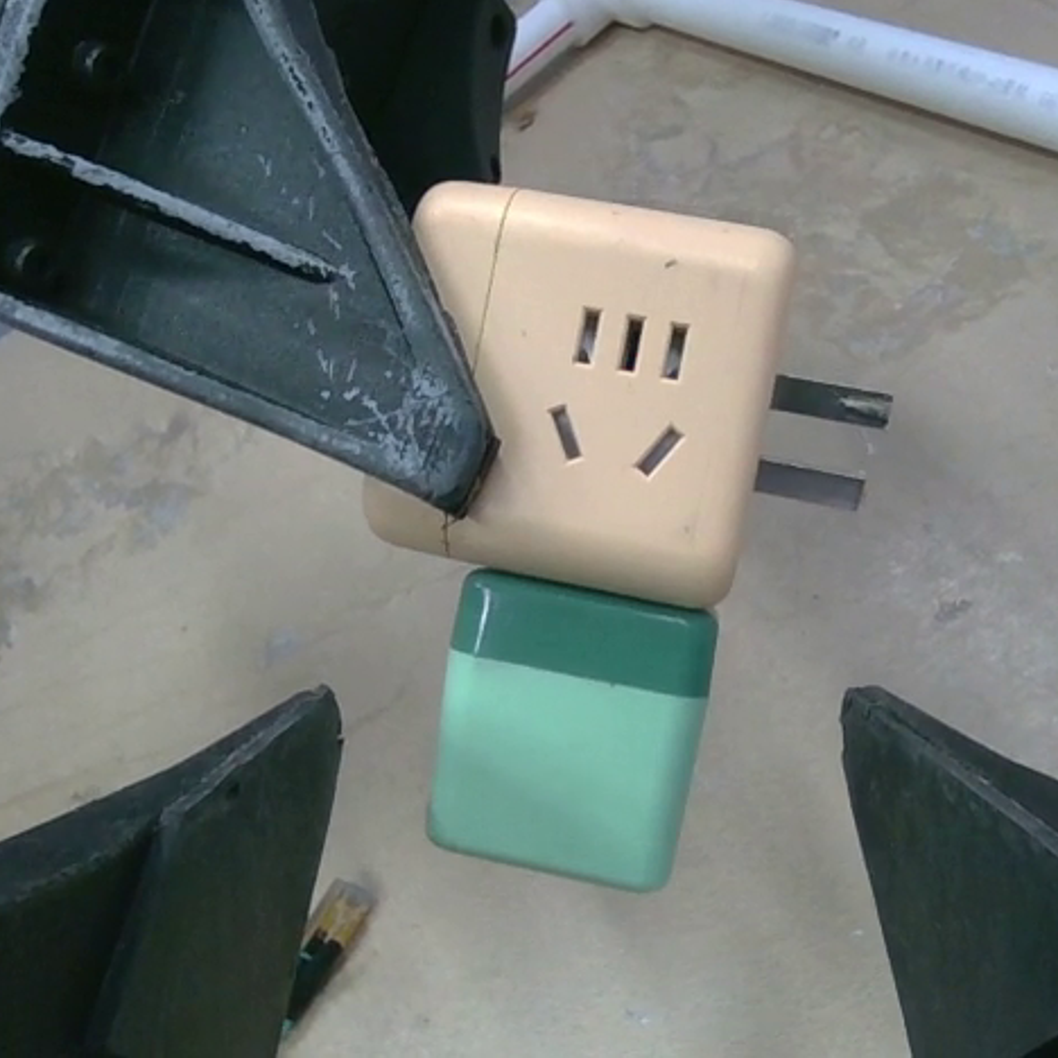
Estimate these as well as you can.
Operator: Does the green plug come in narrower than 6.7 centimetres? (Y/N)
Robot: Y
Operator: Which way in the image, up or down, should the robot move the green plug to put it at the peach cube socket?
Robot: up
